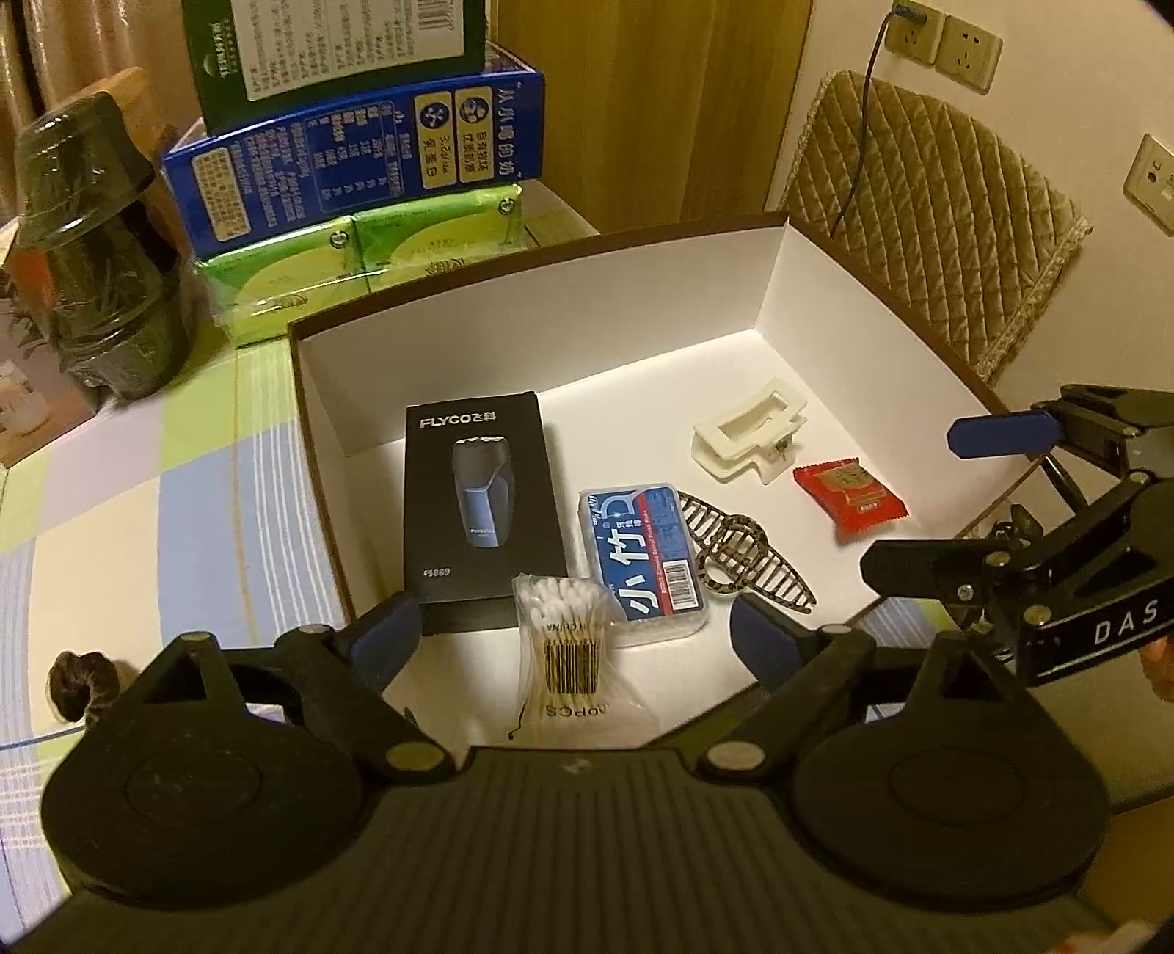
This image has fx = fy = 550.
Let's figure out how wide the black shaver carton seen at column 481, row 507 is. In millimeters, please. No need to be exact. 78 mm.
distance the box stand stacked cartons seen at column 353, row 162 and the blue floss case seen at column 646, row 566
In millimeters, please. No need to be exact. 333 mm.
Estimate the distance between the camera and the white hair clip seen at column 749, row 434. In millimeters, please. No need to be exact. 346 mm.
Which one is closer to the lens, the blue floss case seen at column 646, row 566 or the box stand stacked cartons seen at column 353, row 162, in this image? The blue floss case.
Please compare the black shaver carton seen at column 481, row 507 and the cotton swab bag seen at column 566, row 646 and say which is nearer to the camera. The cotton swab bag.
